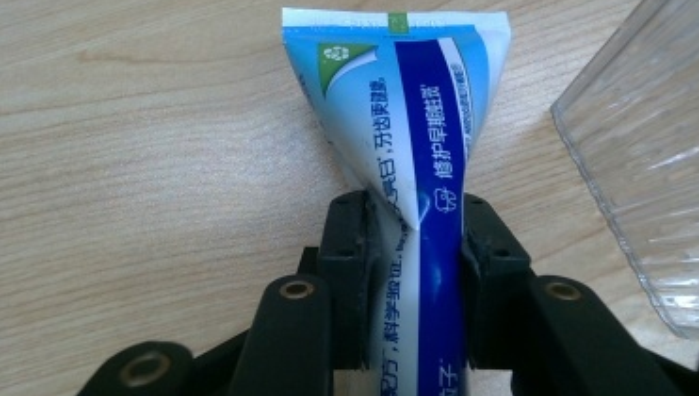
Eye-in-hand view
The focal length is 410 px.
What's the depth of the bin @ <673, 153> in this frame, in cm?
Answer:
8.6 centimeters
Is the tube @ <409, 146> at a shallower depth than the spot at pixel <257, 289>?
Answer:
yes
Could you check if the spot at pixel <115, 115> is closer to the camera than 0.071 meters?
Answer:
no
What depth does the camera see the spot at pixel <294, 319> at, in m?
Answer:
0.064 meters
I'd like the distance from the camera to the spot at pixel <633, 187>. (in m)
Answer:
0.103 meters
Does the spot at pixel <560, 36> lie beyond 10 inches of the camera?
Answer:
no
